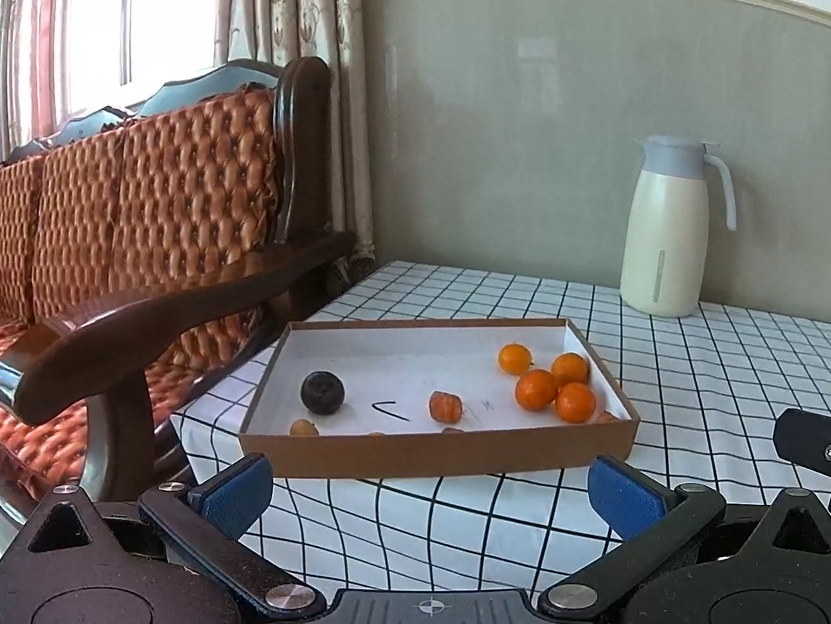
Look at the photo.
1. Depth to the dark round fruit seen at <323, 392>, please.
[1] 5 inches
[2] 9 inches
[3] 3 inches
[4] 18 inches
4
2. teleop here, will the small reddish-orange fruit seen at <537, 386> fit between the pads at 0.7 inches open?
[1] Yes
[2] No
2
3. width check, the dark round fruit seen at <323, 392> vs 0.72 inches: is it wider
[1] No
[2] Yes
2
4. Which object lies further away from the lens, the box or the cream thermos jug?
[1] the box
[2] the cream thermos jug
2
